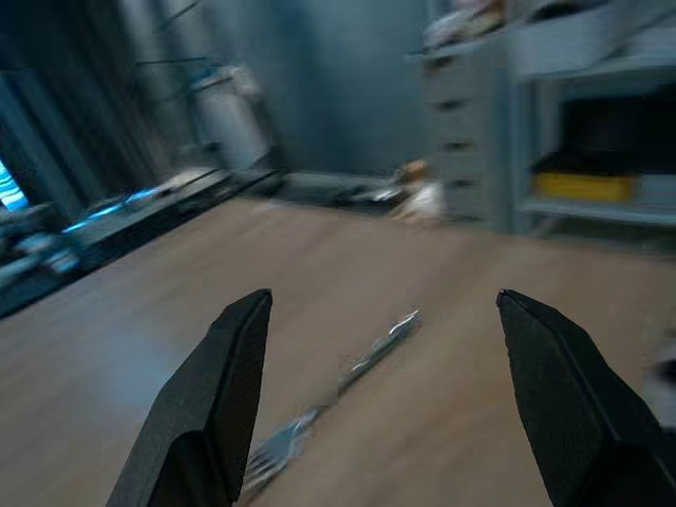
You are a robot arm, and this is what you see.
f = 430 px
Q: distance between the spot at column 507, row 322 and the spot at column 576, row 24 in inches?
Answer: Approximately 45.3 inches.
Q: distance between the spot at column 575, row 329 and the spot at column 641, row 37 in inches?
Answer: Approximately 46.3 inches.
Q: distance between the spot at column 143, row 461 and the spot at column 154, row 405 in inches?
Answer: Approximately 0.4 inches.
